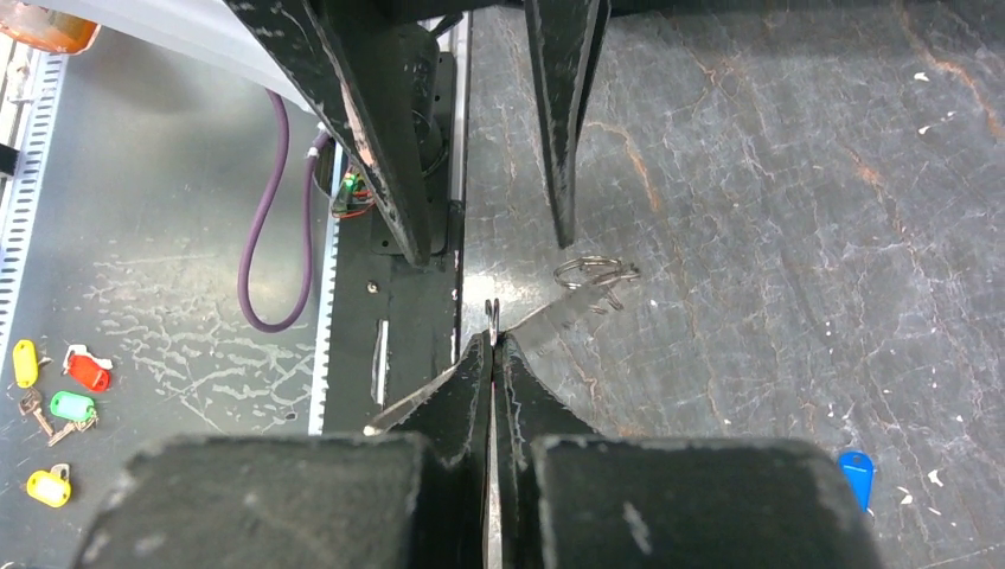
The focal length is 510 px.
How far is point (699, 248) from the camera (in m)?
0.418
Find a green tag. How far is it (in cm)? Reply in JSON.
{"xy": [71, 407], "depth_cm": 48.0}
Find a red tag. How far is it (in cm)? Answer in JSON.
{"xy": [89, 372], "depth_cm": 48.5}
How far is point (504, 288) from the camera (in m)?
0.439
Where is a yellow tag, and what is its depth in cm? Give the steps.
Location: (24, 360)
Edges: (24, 339), (28, 387)
Size in pixels = √((28 − 24)² + (387 − 339)²) = 48 px
Real size ≈ 4.9 cm
Depth = focal length × real size ÷ size in pixels = 510 × 4.9 ÷ 48 = 52.1 cm
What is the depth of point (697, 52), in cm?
45.3
